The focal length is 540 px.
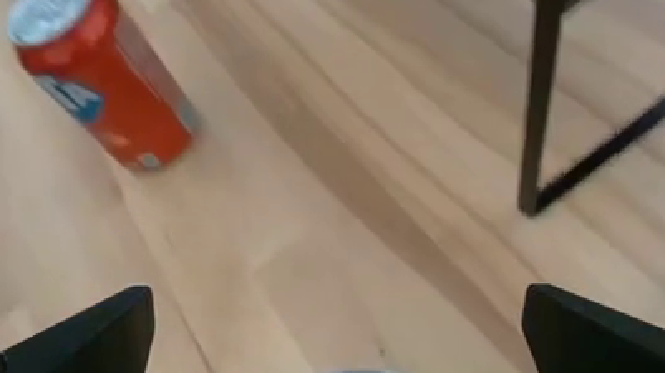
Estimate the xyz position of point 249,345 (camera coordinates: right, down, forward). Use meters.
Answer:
(-0.046, 0.088, 0.290)

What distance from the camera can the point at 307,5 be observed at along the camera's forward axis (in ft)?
1.367

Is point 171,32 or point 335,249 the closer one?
point 335,249

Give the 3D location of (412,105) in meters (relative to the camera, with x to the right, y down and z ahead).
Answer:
(0.049, -0.051, 0.347)

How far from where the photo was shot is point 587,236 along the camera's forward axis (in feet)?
0.918

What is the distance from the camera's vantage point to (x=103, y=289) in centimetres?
33.0

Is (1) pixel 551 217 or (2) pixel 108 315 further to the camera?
(1) pixel 551 217

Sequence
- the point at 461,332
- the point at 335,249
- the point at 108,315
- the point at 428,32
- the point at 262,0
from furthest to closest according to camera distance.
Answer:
the point at 262,0 → the point at 428,32 → the point at 335,249 → the point at 461,332 → the point at 108,315

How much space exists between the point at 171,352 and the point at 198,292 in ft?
0.122

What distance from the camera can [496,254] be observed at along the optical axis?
28.5 centimetres

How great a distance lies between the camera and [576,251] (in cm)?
27.7

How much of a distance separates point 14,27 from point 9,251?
6.62 inches

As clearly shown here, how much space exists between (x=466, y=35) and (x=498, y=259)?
159 millimetres

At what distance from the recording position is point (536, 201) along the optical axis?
0.277 meters

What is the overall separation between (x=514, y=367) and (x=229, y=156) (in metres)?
0.214

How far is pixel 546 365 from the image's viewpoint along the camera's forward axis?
0.101 meters

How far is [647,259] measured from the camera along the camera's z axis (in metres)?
0.267

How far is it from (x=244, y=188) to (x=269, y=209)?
1.00 inches

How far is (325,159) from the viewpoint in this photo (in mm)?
340

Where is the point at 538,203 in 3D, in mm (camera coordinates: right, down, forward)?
(108, 9, 293)

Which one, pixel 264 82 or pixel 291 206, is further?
pixel 264 82

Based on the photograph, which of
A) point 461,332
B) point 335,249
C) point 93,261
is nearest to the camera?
point 461,332

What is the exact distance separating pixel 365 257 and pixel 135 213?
16.2 centimetres
